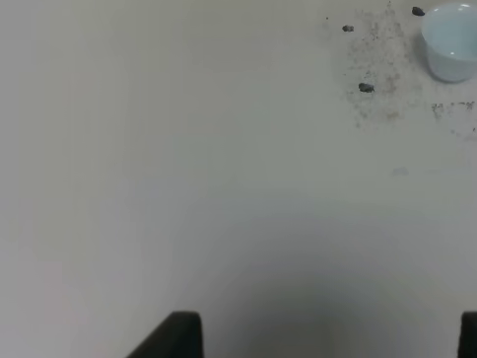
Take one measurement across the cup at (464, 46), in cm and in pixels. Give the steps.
Physical size ≈ 5.5 cm
Endpoints: (456, 3), (470, 77)
Size in pixels = √((470 − 456)² + (77 − 3)²) = 75 px
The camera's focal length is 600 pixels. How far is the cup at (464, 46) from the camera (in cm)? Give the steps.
Distance from the camera = focal length × physical size / size in pixels = 600 × 5.5 / 75 = 44.0 cm
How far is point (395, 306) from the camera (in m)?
0.348
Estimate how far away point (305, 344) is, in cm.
33.3
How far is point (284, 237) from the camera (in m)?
0.371
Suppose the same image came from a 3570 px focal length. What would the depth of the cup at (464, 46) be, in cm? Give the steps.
Distance from the camera = focal length × physical size / size in pixels = 3570 × 5.5 / 75 = 261.8 cm
